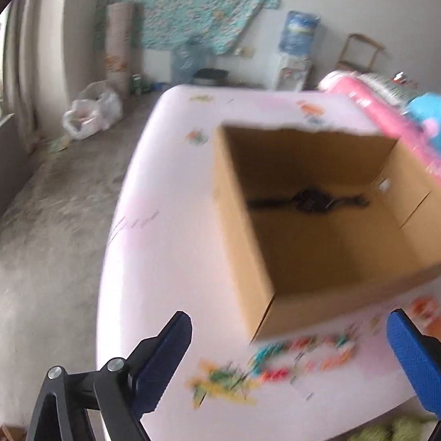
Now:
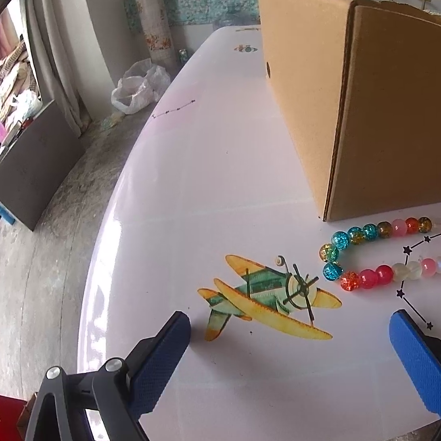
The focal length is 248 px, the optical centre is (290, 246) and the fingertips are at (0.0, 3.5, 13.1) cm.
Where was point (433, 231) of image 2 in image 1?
[315, 345]
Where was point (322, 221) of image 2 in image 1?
[251, 341]
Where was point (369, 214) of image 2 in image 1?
[278, 336]
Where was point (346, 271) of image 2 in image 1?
[264, 371]
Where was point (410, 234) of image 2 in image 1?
[301, 348]
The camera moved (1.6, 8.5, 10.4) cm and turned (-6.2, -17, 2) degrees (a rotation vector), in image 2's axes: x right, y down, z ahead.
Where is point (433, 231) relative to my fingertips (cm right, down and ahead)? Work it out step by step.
In image 1: (315, 345)
Lens distortion: too large to triangulate
Depth by eye ≈ 13.7 cm
Right of the camera ≈ 9.0 cm
Down from the camera ≈ -0.9 cm
From the fingertips = (right, down, depth) - fingertips = (9.0, -0.9, 13.7) - (0.0, 3.5, 13.1) = (9.0, -4.4, 0.6) cm
Between the fingers? no
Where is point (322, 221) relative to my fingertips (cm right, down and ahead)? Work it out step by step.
In image 1: (251, 341)
Lens distortion: too large to triangulate
Depth by eye ≈ 14.0 cm
Right of the camera = (x - centre x) × depth / focal length = (322 - 290) × 14.0 / 248 = 1.8 cm
Down from the camera = (y - centre y) × depth / focal length = (221 - 246) × 14.0 / 248 = -1.4 cm
From the fingertips = (right, down, depth) - fingertips = (1.8, -1.4, 14.0) - (0.0, 3.5, 13.1) = (1.8, -4.9, 0.9) cm
Between the fingers? no
